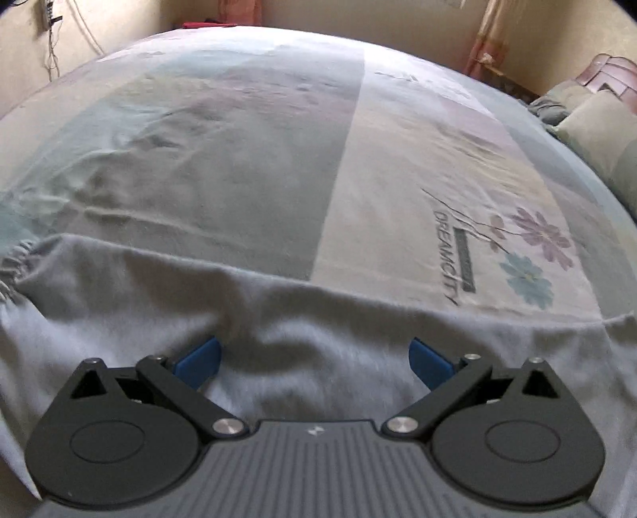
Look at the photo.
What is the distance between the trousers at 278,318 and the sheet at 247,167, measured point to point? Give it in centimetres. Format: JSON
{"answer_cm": 15.3}
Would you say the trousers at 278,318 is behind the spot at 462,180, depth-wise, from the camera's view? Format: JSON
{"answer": false}
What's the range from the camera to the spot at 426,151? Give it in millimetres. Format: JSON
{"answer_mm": 331}
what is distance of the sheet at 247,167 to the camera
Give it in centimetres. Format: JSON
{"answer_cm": 24.8}
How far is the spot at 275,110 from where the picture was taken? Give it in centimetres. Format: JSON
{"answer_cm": 33.0}
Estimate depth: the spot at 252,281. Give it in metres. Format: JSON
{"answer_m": 0.164}
